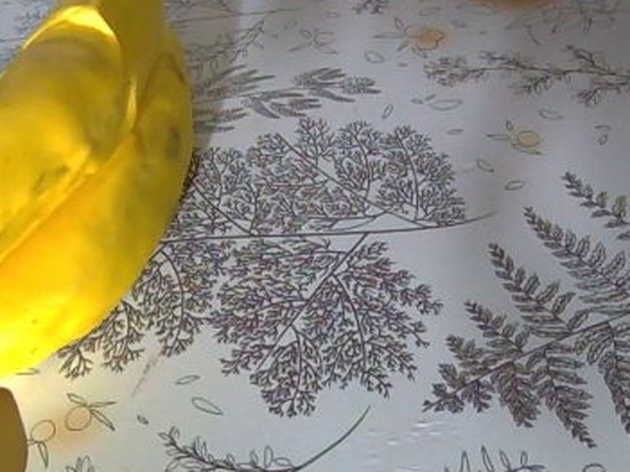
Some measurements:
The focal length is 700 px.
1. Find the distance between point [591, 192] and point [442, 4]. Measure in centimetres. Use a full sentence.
Point [442, 4] lies at a distance from point [591, 192] of about 11.3 cm.
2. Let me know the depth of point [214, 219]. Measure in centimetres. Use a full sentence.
In this image, the depth of point [214, 219] is roughly 22.5 cm.
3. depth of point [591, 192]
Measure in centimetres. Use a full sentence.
Point [591, 192] appears at a camera distance of 21.3 cm.
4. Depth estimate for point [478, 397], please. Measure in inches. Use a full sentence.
The estimated depth of point [478, 397] from the camera is 7.0 in.
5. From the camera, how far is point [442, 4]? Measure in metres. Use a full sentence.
Point [442, 4] has a depth from the camera of 0.282 m.
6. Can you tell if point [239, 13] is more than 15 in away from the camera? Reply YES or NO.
NO
